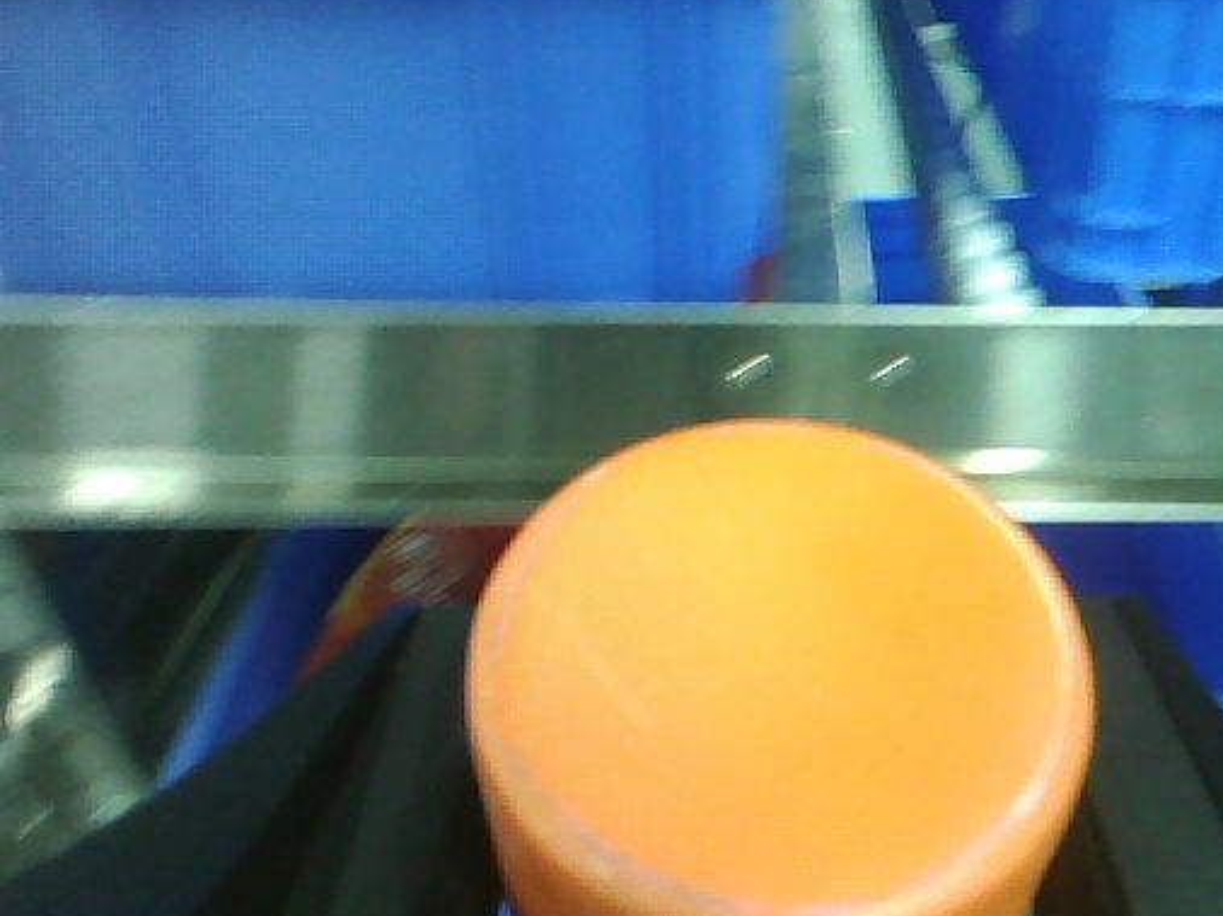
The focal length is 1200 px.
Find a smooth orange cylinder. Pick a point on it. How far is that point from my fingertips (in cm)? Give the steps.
Where the fingertips would meet: at (741, 636), depth ≈ 12.0 cm
Smooth orange cylinder: at (779, 685), depth ≈ 8.8 cm
Forward = object depth - fingertip depth = 8.8 - 12.0 = -3.2 cm
Right of the fingertips ≈ 0.3 cm
Down from the fingertips ≈ -0.4 cm
Straight-line distance = √(forward² + right² + down²) = √((-3.2)² + 0.3² + (-0.4)²) = 3.2 cm
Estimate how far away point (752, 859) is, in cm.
7.9
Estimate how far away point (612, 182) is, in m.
0.44
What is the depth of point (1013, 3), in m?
0.60
